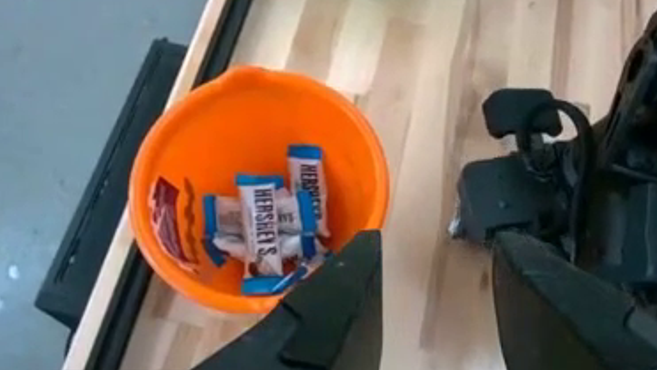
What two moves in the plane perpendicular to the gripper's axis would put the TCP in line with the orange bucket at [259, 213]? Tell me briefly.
It's 11.0 centimetres left and 13.7 centimetres down.
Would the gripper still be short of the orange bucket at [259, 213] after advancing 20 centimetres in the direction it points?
yep
